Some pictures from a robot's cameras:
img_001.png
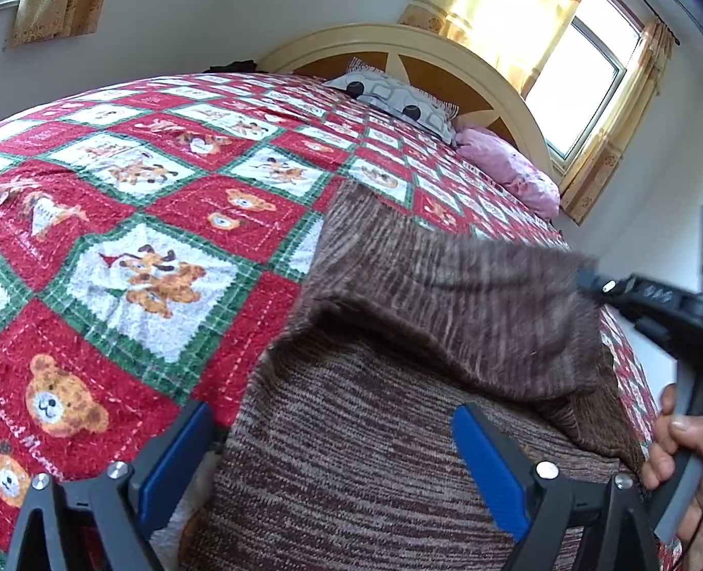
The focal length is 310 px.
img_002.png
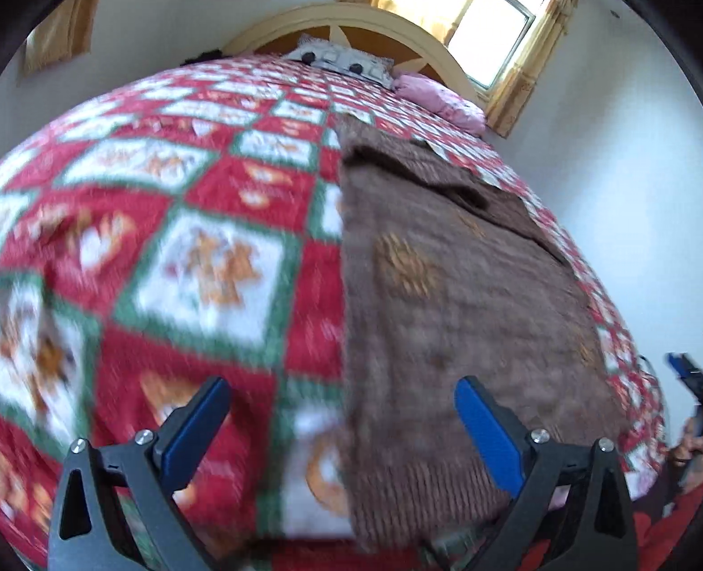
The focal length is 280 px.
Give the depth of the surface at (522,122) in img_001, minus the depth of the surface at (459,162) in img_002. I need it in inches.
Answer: 32.3 inches
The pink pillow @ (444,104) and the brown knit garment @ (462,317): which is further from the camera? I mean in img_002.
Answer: the pink pillow
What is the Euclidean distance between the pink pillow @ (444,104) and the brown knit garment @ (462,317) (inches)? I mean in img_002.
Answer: 60.7 inches
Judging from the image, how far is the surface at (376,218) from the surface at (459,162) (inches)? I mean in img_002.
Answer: 17.7 inches
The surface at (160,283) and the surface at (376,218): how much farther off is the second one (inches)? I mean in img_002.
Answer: 4.0 inches
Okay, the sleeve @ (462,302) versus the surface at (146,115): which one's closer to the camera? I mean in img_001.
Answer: the sleeve @ (462,302)
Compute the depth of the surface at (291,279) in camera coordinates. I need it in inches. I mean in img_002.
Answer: 6.0 inches
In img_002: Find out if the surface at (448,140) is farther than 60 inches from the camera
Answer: nope
